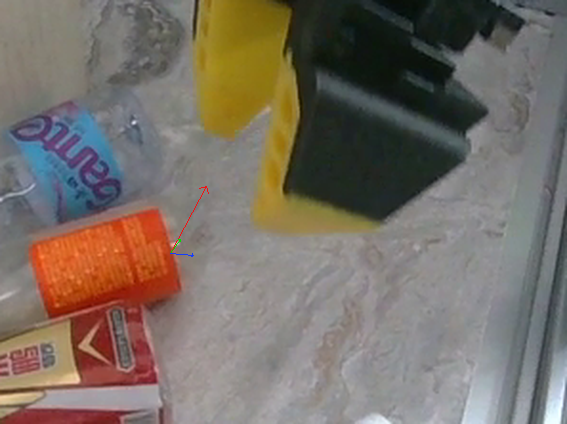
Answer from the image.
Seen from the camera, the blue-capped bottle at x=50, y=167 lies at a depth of 0.438 m.
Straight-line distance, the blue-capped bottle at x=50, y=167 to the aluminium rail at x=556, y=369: 0.322 m.
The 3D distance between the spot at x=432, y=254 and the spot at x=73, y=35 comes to 0.280 m.
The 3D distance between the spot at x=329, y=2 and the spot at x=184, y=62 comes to 0.437 m.
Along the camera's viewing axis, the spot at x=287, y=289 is 0.468 m out.
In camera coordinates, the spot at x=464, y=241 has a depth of 0.506 m.
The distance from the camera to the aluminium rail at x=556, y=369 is 0.445 m.
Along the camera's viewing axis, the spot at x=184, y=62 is 0.614 m out.
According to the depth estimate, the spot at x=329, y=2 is 0.192 m from the camera.
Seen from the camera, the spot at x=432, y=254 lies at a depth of 0.496 m.
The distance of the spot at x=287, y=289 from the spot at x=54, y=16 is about 0.223 m.
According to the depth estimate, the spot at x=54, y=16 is 0.465 m from the camera.
